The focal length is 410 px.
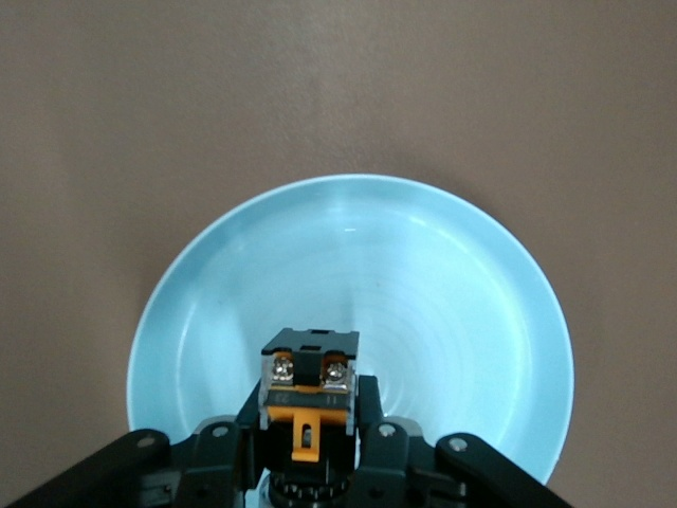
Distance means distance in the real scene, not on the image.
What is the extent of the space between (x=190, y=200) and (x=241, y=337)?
6.3cm

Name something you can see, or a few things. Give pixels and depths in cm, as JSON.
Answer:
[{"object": "orange switch", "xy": [309, 389], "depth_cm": 12.1}]

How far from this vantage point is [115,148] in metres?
0.170

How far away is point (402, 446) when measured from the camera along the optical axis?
0.363ft

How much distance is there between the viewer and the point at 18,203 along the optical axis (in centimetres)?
17.0

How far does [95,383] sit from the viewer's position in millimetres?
182

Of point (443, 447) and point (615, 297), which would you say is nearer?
point (443, 447)

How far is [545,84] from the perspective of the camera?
0.180 meters

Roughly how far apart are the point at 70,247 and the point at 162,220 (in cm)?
4.1

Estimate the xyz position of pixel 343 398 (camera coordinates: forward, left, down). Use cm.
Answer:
(12.0, 0.0, 4.1)

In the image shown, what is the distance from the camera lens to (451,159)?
0.181 metres

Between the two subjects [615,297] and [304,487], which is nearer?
[304,487]

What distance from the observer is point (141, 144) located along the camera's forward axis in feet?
0.561

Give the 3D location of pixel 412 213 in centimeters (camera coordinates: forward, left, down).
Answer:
(17.3, -3.0, -1.9)

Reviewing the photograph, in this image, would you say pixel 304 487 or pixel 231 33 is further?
pixel 231 33

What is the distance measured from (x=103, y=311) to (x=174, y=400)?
5.0 cm

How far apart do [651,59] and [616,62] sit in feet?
0.053

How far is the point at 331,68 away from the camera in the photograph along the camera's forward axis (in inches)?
6.81
